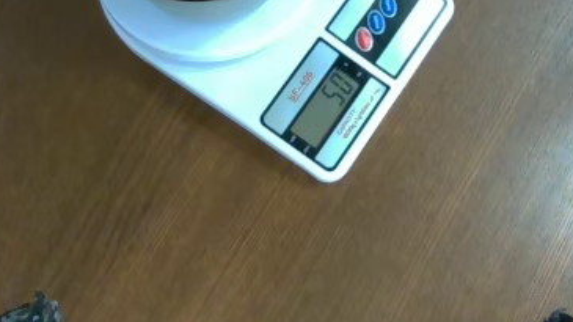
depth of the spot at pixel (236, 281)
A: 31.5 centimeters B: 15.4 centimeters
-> A
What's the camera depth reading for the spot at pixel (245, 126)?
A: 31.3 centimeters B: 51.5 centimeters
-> A
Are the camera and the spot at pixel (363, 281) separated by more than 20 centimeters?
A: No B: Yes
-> B
